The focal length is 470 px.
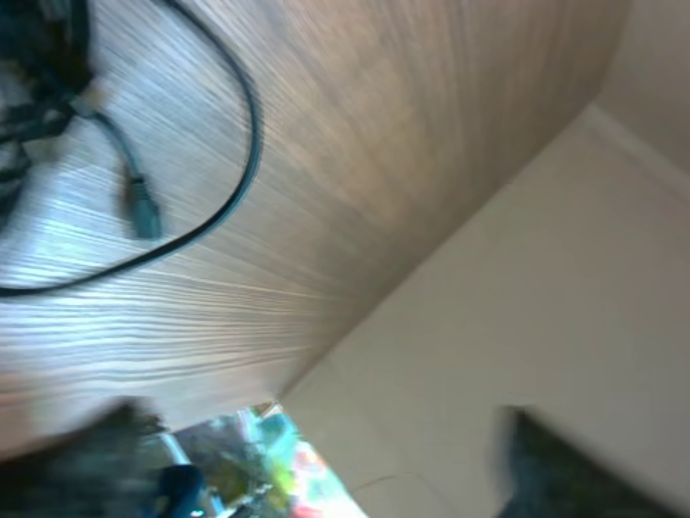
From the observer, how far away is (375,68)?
1.037ft

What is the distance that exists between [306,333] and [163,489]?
1.279 metres

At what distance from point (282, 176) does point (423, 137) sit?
0.564ft

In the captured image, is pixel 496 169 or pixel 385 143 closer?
pixel 385 143

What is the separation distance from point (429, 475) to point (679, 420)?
391 mm

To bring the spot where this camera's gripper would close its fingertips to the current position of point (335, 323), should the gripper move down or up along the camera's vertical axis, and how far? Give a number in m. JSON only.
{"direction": "down", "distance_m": 0.070}

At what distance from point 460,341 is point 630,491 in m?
0.781

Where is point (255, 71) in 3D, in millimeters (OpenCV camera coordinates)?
(-48, -100, 247)

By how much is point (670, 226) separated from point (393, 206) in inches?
19.36

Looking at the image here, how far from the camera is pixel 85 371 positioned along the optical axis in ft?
1.176

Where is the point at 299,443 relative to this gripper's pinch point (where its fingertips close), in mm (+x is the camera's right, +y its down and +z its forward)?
(-236, 939, 2348)

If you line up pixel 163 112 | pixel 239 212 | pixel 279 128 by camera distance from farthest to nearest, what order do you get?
pixel 239 212
pixel 279 128
pixel 163 112

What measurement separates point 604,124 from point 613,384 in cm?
42.0

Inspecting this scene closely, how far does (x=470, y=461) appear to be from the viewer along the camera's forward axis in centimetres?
79.1

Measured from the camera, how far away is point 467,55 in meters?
0.387

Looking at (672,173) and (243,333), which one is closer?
(243,333)

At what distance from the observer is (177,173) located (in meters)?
0.265

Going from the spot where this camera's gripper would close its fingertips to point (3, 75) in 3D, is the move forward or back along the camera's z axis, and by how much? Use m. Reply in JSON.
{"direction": "forward", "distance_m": 0.071}

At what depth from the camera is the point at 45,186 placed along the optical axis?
213 mm

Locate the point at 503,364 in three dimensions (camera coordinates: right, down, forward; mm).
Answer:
(266, 178, 790)

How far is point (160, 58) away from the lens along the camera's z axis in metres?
0.204

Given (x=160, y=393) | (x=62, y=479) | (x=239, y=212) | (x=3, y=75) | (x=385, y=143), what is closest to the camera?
(x=62, y=479)

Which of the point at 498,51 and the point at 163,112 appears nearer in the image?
the point at 163,112

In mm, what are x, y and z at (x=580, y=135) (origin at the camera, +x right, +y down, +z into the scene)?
(394, -207, 791)

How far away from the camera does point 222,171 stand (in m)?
0.289

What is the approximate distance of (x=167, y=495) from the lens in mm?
1582

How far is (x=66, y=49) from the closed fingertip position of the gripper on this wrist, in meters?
0.174
